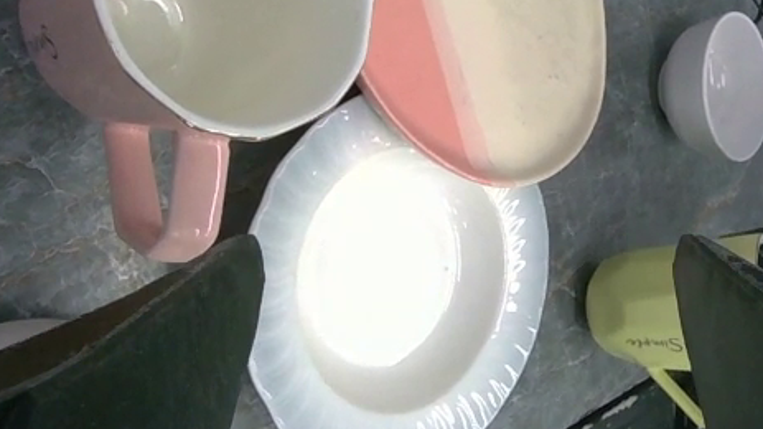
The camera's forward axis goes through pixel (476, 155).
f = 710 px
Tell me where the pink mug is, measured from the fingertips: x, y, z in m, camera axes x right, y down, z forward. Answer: (-0.105, -0.076, 0.120)
